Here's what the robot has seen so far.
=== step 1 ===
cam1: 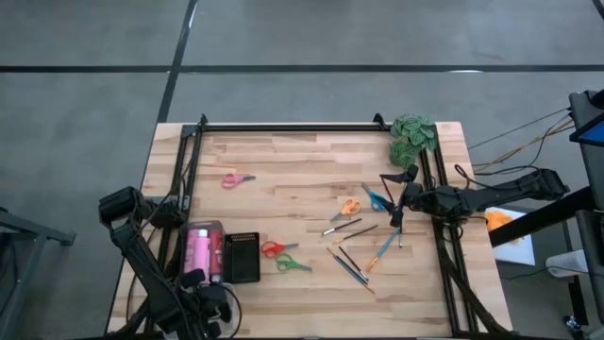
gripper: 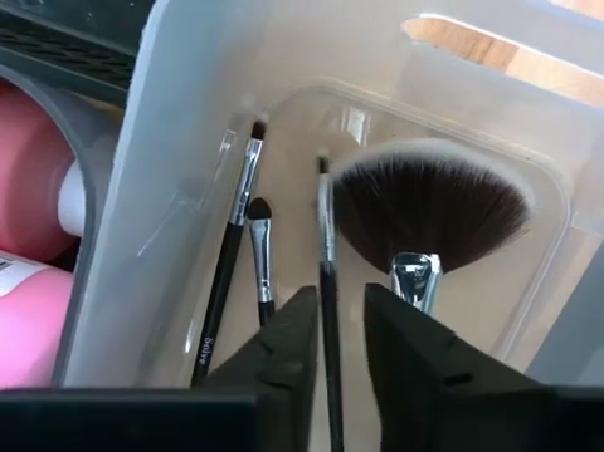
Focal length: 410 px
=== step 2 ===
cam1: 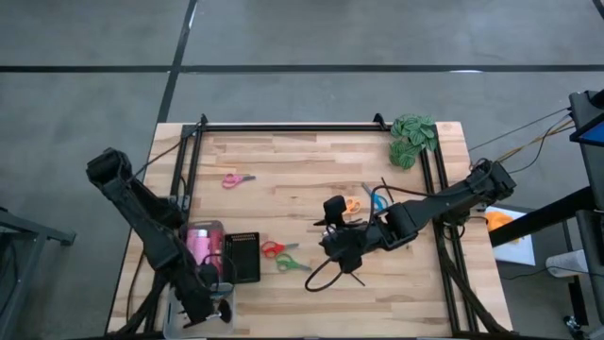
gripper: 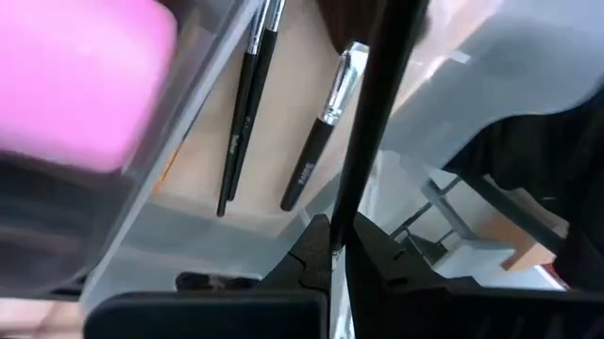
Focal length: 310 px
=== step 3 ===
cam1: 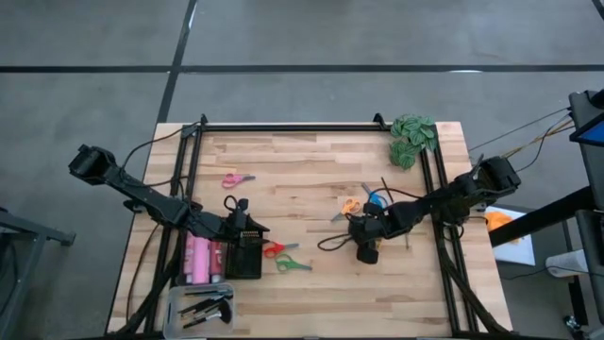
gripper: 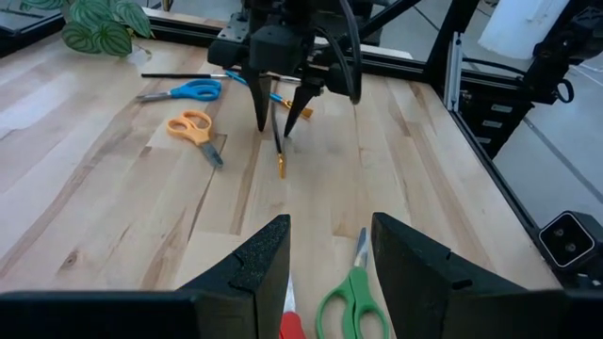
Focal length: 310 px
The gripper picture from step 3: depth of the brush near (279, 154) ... 0.38 metres
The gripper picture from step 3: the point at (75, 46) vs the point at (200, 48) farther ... the point at (200, 48)
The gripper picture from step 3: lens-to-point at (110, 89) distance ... 0.43 metres
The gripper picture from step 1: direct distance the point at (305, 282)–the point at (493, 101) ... 0.10 metres
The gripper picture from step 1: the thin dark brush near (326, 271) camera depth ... 0.15 metres
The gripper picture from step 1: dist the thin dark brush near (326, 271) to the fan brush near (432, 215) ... 0.04 metres
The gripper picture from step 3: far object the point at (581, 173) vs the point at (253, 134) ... the point at (581, 173)
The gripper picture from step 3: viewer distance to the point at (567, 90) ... 0.64 metres
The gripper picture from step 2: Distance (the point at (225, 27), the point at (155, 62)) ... 0.02 metres
